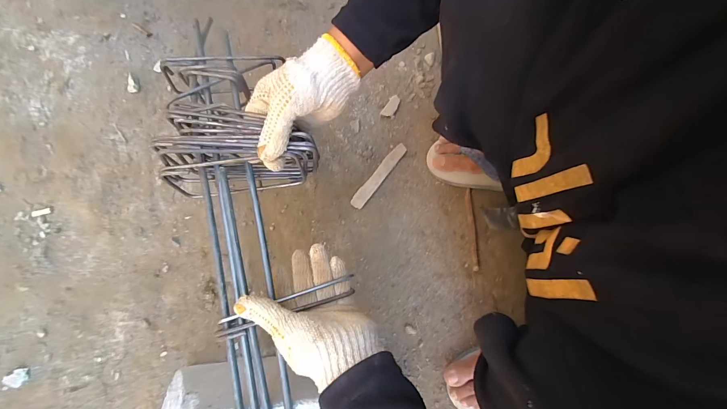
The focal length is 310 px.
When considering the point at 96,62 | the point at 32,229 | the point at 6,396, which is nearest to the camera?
the point at 6,396

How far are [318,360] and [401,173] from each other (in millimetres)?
377

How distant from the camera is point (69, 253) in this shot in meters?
0.55

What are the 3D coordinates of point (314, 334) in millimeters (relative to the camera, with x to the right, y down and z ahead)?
(-42, 110, 263)

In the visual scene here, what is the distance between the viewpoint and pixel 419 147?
572 millimetres

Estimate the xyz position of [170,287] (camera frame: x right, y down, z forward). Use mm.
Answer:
(-327, 141, 526)

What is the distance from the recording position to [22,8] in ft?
2.17

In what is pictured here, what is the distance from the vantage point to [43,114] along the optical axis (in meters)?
0.60

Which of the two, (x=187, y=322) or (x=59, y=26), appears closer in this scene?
(x=187, y=322)

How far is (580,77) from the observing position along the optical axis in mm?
187

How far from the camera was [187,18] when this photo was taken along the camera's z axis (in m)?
0.67

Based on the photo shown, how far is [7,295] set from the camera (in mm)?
527

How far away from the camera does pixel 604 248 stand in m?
0.19

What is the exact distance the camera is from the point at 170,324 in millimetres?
507

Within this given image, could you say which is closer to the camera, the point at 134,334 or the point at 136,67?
the point at 134,334

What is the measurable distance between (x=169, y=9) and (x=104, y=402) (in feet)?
2.48

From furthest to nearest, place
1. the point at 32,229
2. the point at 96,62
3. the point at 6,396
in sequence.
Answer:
the point at 96,62 → the point at 32,229 → the point at 6,396

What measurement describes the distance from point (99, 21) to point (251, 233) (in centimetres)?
57.2

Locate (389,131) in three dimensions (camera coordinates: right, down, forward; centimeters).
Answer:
(5.0, -13.9, 59.3)

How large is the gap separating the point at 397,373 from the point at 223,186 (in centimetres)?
25.9

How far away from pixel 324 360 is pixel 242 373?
117 mm

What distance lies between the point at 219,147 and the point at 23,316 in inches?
20.41
